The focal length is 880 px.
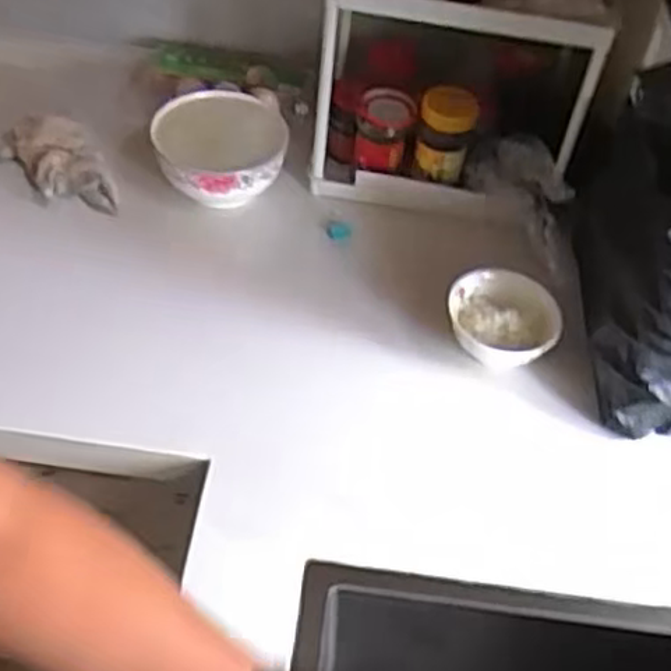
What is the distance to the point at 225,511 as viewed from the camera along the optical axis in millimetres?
1027

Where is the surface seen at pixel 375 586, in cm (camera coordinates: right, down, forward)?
(3.5, 21.5, 75.3)

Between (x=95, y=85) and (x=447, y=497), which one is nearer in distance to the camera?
(x=447, y=497)

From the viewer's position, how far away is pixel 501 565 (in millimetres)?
970

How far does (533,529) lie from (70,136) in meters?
0.708

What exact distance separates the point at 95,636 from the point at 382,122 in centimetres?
71.2

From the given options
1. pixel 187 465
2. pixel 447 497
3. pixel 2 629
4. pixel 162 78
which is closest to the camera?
pixel 2 629

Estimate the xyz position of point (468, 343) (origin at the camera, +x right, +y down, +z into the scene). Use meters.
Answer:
(0.136, 0.009, 0.902)

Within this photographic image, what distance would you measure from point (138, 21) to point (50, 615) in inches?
35.43

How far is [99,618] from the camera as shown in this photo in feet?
1.391

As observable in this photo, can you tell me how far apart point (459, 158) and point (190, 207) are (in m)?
0.321

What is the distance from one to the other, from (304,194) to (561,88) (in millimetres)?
316

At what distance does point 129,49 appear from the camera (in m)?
1.155

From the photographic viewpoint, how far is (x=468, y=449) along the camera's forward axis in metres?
0.969

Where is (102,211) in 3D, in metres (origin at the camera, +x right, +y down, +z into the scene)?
(-0.274, -0.146, 1.038)

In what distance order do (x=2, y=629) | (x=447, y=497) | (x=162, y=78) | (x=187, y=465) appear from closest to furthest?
1. (x=2, y=629)
2. (x=187, y=465)
3. (x=447, y=497)
4. (x=162, y=78)

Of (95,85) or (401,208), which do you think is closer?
(401,208)

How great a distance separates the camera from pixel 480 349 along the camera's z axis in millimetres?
888

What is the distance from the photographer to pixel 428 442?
3.217ft

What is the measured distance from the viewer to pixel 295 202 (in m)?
1.051

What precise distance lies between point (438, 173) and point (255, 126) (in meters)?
0.225

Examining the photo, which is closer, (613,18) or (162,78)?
(613,18)

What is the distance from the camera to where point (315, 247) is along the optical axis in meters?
1.041
